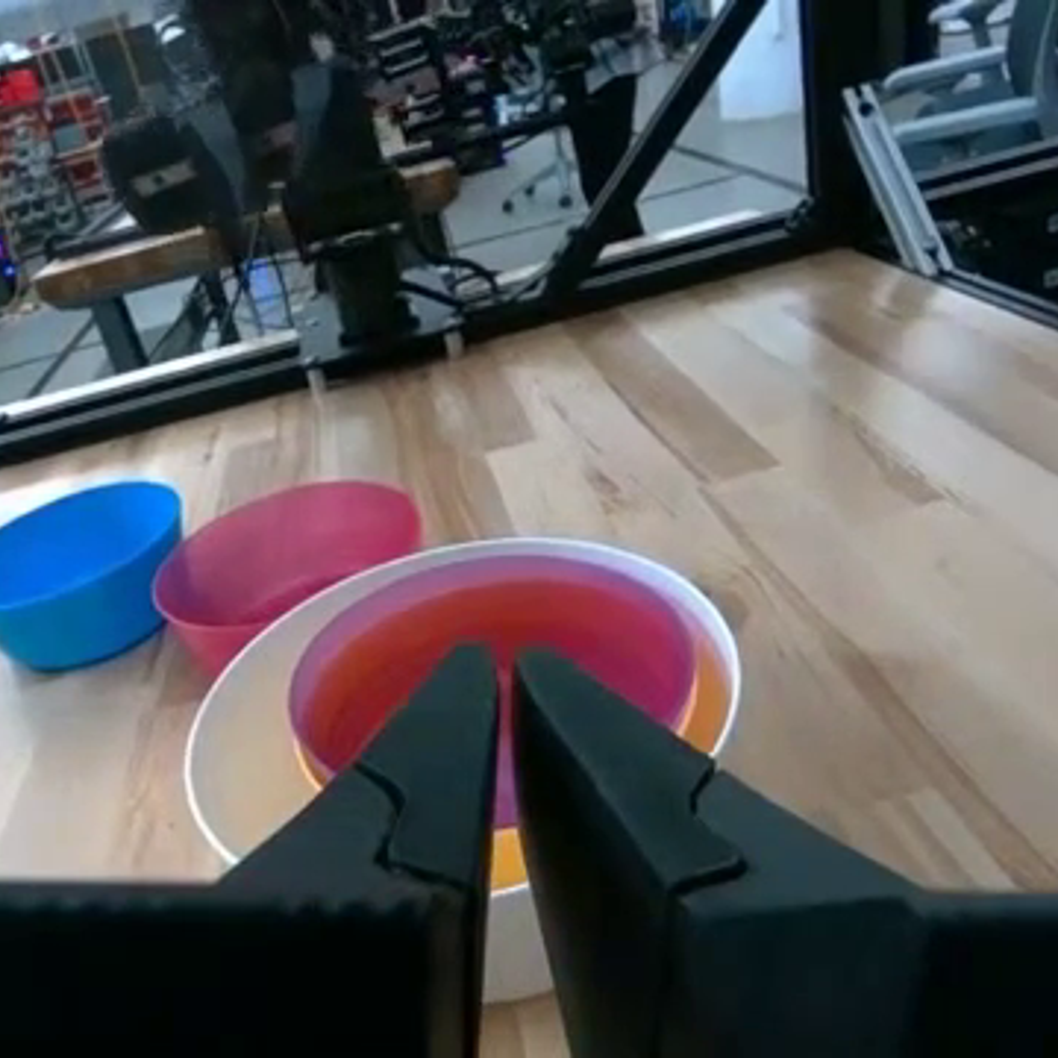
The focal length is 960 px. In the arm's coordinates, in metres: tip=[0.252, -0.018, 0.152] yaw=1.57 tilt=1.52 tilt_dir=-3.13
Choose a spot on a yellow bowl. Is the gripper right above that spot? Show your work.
Yellow bowl: at (718, 697)
Going straight down, the gripper lands: below the image
Gap right in the image: about 0.050 m
Gap up in the image: about 0.117 m
Image right, in the arm's axes = (cos(yaw), sin(yaw)) = (cos(1.57), sin(1.57)) = (0.001, 1.000)
Image up, in the arm's axes = (-sin(yaw), cos(yaw)) = (-1.000, 0.001)
Move = gap right * image right + gap up * image up = 0.050 * (0.001, 1.000) + 0.117 * (-1.000, 0.001) = (-0.117, 0.050) m
New position = tip + move = (0.252, -0.018) + (-0.117, 0.050) = (0.135, 0.032) m
Length of the move = sqrt((-0.117)^2 + 0.050^2) = 0.127 m
Lined up (within 0.02 m)? 0.127 >= 0.02, so no
